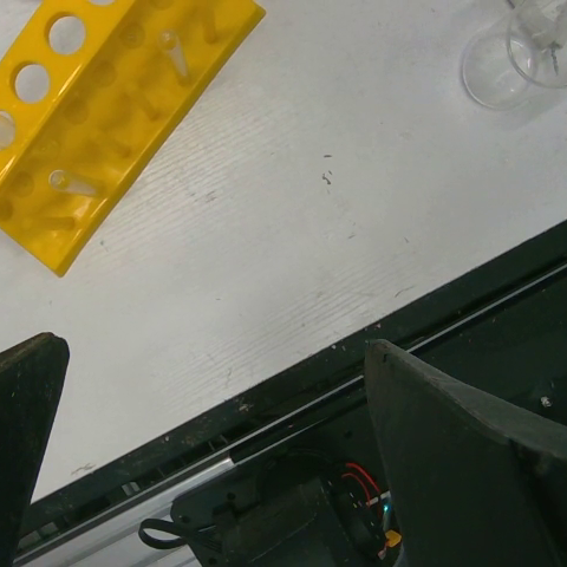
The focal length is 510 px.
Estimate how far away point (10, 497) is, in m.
0.11
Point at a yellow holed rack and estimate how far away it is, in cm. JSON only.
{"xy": [126, 85], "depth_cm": 34.2}
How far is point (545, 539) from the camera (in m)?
0.06
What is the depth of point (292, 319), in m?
0.38
